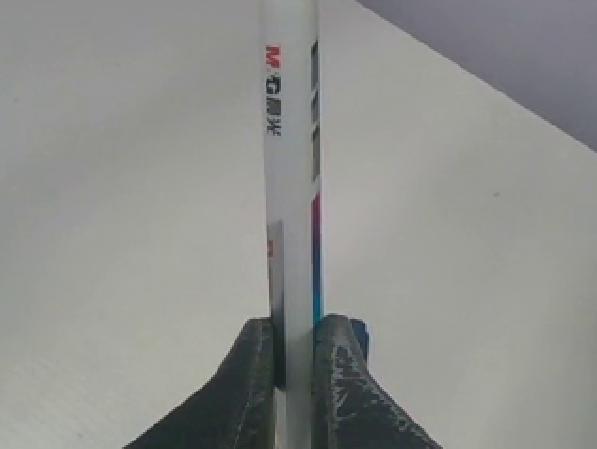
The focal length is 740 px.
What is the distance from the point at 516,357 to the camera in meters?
0.456

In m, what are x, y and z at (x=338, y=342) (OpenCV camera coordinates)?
(0.007, 0.021, 0.132)

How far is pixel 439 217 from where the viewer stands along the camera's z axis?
1.718 feet

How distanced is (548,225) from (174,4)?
0.351 metres

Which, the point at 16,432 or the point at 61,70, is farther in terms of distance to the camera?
the point at 61,70

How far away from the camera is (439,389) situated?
423mm

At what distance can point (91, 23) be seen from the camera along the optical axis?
55.7 cm

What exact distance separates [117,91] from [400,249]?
0.733ft

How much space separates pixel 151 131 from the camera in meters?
0.498

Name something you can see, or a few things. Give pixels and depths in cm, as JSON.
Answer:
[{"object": "pen", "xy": [289, 129], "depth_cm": 12.7}]

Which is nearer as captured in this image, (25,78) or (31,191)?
(31,191)

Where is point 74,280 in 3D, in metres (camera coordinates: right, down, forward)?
(-0.120, 0.030, 0.403)

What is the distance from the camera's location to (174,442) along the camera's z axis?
0.287 ft

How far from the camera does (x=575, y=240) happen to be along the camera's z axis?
553mm

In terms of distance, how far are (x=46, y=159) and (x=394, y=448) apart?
409 millimetres

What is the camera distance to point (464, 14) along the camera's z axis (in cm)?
69.6

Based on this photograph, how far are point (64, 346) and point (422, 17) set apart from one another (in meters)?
0.499

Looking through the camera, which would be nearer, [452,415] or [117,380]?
[117,380]
